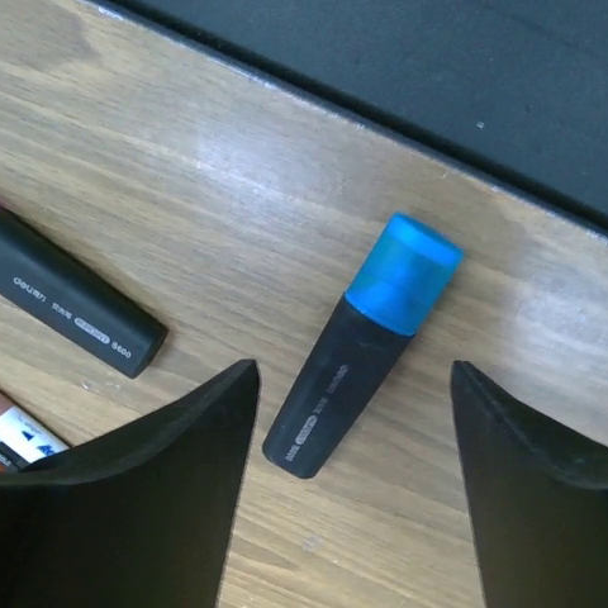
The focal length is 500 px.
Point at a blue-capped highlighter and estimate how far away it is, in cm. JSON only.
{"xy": [413, 260], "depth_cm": 15.3}
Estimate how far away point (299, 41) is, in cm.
15.4
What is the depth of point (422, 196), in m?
0.163
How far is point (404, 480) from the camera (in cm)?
19.7
